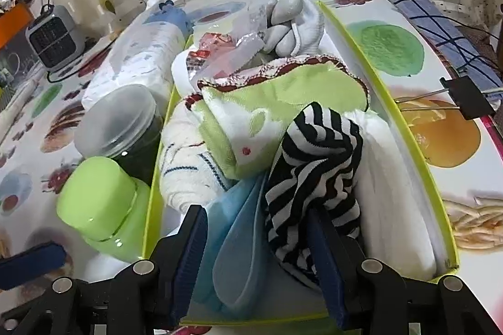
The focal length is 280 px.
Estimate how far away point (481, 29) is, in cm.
53.1
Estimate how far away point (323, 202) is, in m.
0.11
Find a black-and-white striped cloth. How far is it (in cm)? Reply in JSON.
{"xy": [315, 164], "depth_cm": 11.0}
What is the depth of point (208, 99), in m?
0.13
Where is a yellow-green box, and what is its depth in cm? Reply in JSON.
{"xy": [413, 148], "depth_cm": 13.4}
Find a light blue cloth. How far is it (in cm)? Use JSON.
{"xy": [238, 238], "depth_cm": 12.6}
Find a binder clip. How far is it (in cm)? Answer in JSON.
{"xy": [467, 101], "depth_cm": 17.7}
